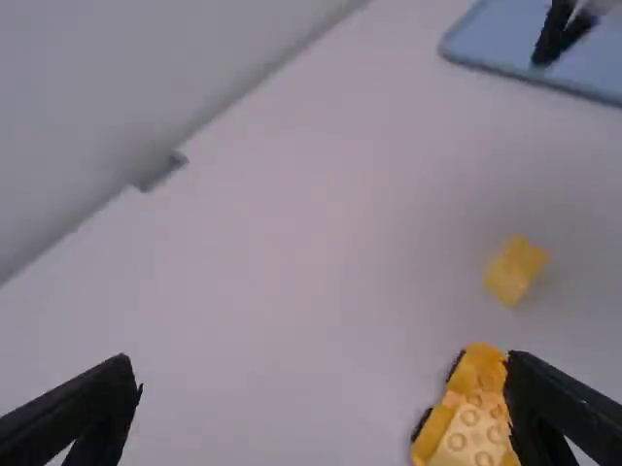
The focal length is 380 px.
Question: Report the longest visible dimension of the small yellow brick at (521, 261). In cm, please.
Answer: 5.2 cm.

